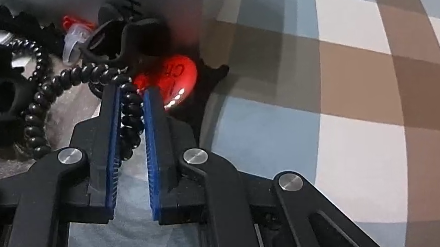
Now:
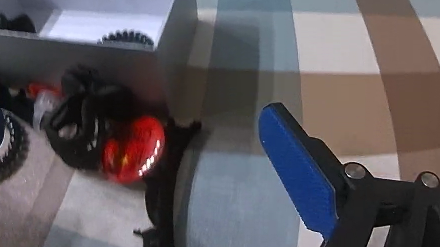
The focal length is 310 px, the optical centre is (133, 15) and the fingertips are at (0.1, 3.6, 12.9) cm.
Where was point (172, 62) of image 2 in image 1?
[207, 10]
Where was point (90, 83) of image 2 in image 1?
[130, 15]
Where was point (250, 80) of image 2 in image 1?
[275, 40]
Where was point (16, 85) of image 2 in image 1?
[47, 19]
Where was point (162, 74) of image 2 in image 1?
[202, 12]
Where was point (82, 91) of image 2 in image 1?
[121, 21]
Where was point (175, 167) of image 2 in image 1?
[202, 107]
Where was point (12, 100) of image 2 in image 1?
[42, 31]
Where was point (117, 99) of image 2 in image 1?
[154, 33]
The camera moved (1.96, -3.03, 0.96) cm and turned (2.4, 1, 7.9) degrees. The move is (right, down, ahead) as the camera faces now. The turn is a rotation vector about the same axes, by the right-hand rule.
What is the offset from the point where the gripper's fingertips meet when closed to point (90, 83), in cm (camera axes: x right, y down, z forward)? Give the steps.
Same point in image 1: (130, 15)
Lens distortion: small
With the camera's turn undone = (130, 15) rotated by (-2.4, -1, -7.9) degrees = (126, 29)
Shift in y = 29 − 83 = -54 px
Pixels from centre = 29 − 15 = 14 px
Depth = (focal length × move down − pixels from centre × move ahead) / shift = (310 × (-3.03) − 14 × 0.96) / (-54) = (-939.3 − 13.44) / (-54) = -952.74 / (-54) = 17.6 cm
Right of the camera = (x − centre x) × depth / focal length = (90 − 133) × 17.6 / 310 = -2.4 cm
Down from the camera = (y − centre y) × depth / focal length = (83 − 15) × 17.6 / 310 = 3.9 cm
From the fingertips = (right, down, depth) − fingertips = (-2.4, 3.9, 17.6) − (0.1, 3.6, 12.9) = (-2.5, 0.3, 4.7) cm
Between the fingers? no
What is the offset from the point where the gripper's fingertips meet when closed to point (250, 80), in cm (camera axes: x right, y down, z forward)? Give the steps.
Same point in image 1: (275, 40)
Lens distortion: too large to triangulate
Depth ≈ 18.9 cm
Right of the camera ≈ 7.7 cm
Down from the camera ≈ 4.2 cm
From the fingertips = (right, down, depth) − fingertips = (7.7, 4.2, 18.9) − (0.1, 3.6, 12.9) = (7.6, 0.6, 6.0) cm
Between the fingers? no
